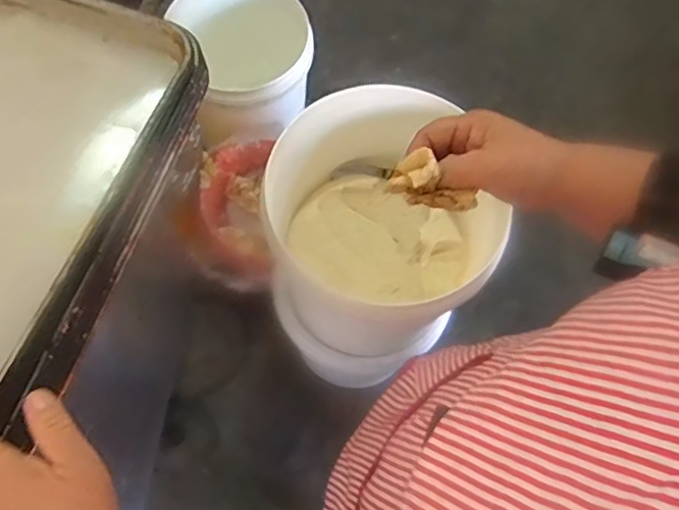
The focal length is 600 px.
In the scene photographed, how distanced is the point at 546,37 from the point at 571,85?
0.559 ft

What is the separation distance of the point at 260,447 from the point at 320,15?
1.216 m

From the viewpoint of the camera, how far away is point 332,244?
2.945ft

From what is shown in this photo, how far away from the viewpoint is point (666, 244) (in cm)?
39.0

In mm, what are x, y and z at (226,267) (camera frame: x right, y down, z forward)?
(-229, 26, 1214)

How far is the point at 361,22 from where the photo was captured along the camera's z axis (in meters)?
1.762

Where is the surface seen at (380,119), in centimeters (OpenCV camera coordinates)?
(5.4, -17.7, 78.2)

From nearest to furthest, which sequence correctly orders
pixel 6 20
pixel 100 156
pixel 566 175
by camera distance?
pixel 566 175, pixel 100 156, pixel 6 20

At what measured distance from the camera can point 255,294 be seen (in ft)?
4.069

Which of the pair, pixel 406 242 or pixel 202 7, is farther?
pixel 202 7

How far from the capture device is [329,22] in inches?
69.67

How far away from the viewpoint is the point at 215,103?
1.186m

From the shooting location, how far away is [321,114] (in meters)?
0.762

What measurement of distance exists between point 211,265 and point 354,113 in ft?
1.842

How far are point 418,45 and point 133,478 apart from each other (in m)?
1.384

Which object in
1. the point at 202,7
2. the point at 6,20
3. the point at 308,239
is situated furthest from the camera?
the point at 202,7

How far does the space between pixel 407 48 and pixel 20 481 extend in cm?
166.0

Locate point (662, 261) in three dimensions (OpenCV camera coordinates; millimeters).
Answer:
(209, 4, 387)

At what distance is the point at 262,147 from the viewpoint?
1215 millimetres

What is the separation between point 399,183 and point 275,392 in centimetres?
95.3

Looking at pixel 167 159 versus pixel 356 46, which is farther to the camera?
pixel 356 46

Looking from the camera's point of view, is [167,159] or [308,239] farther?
[308,239]

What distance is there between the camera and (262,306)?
4.108 ft
